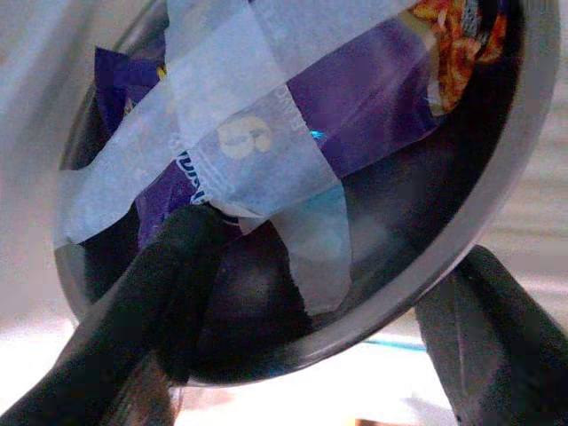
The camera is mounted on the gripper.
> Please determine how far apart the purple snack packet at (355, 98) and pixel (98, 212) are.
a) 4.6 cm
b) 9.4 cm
b
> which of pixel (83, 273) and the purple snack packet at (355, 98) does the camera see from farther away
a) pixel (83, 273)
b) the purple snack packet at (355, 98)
a
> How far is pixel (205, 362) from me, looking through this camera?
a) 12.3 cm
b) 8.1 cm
b
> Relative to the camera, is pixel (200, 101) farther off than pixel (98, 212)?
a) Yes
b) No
b
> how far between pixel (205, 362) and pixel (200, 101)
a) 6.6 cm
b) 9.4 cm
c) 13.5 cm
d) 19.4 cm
a
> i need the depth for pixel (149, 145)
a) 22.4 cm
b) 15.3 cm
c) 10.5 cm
c
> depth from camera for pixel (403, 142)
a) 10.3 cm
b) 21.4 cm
a
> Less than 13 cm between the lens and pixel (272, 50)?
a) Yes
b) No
a
